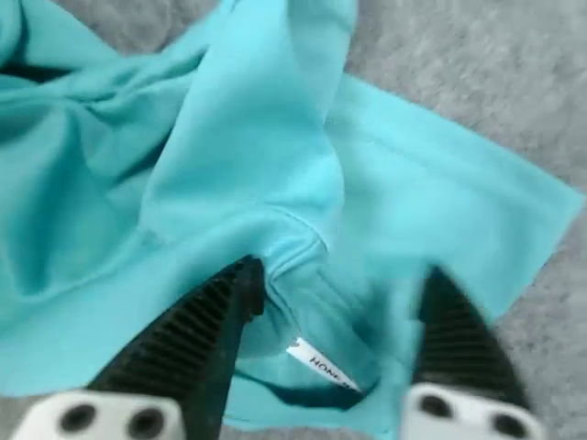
- the white label near (320, 365) depth beyond the teal shirt near (229, 137) (millimeters): 35
- which nearer pixel (260, 235) vs pixel (479, 401): pixel (479, 401)
- camera range to pixel (510, 37) (millimeters): 144
- depth reading for pixel (181, 222) (millimeters): 146
- Euclidean distance the teal shirt near (229, 137) to the white label near (320, 365) (millimeters): 97
